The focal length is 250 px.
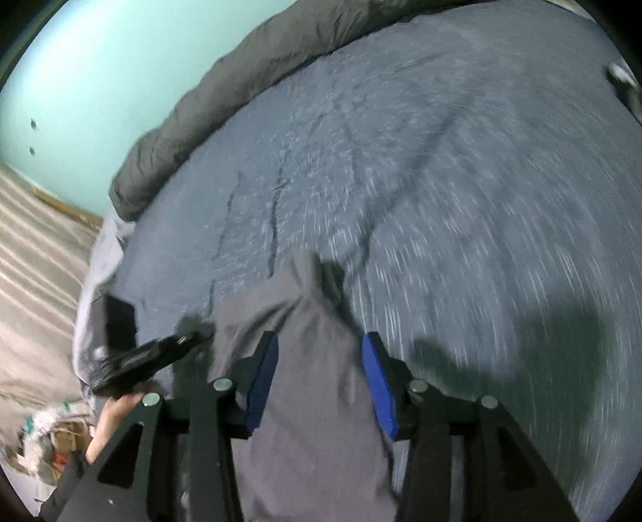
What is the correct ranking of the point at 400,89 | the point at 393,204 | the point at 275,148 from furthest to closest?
the point at 275,148 → the point at 400,89 → the point at 393,204

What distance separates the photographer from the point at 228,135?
1.995 feet

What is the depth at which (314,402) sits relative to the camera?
18.3cm

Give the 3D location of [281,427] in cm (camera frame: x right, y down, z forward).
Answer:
(-3.5, 14.0, 18.9)

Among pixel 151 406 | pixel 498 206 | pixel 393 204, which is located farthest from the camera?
pixel 393 204

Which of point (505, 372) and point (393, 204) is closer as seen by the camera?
point (505, 372)

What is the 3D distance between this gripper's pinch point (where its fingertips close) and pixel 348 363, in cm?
6.8

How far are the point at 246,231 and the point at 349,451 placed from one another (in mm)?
295

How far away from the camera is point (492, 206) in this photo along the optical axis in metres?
0.158

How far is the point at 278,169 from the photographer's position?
0.354 m

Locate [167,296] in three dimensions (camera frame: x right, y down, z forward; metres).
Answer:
(-0.307, 0.049, 0.428)

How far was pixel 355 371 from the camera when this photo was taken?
0.177 m

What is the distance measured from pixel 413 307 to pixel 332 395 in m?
0.093

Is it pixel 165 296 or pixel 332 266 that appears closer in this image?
pixel 332 266

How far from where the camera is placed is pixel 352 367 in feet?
0.590

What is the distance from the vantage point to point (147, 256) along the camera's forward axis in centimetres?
63.8

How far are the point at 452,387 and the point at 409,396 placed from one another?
0.087 m

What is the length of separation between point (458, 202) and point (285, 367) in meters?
0.211

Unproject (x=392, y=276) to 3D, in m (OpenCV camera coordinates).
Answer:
(0.058, 0.004, 0.190)

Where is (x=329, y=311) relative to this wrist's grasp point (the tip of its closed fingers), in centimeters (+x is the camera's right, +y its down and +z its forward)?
(0.7, -0.4, 7.4)

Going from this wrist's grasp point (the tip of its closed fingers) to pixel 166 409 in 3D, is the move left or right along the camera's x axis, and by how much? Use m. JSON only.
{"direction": "left", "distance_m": 0.056}

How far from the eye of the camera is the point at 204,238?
412mm

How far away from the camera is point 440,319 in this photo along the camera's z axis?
0.157m

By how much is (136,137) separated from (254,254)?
4.374 feet

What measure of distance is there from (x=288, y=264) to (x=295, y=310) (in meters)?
0.049

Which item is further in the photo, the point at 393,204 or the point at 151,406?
the point at 393,204

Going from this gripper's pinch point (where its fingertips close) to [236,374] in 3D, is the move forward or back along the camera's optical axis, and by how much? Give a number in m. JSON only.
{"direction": "back", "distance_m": 0.043}
